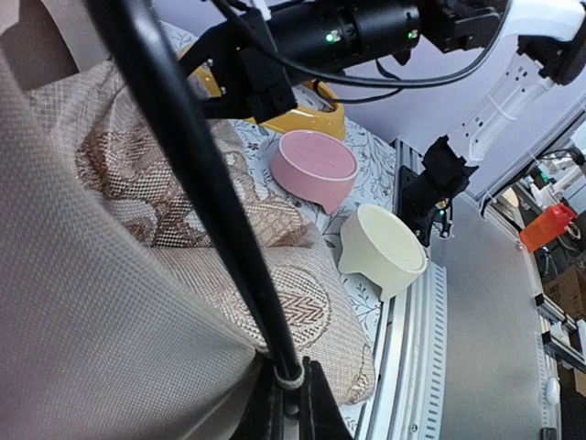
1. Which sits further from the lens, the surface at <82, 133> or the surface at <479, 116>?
the surface at <479, 116>
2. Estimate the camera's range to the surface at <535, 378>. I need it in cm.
44.2 cm
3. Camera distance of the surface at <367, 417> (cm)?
28.7 cm
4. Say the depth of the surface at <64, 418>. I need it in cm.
6.6 cm
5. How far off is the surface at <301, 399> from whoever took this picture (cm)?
7.2 cm
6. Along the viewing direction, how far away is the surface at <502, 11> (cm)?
16.5 cm
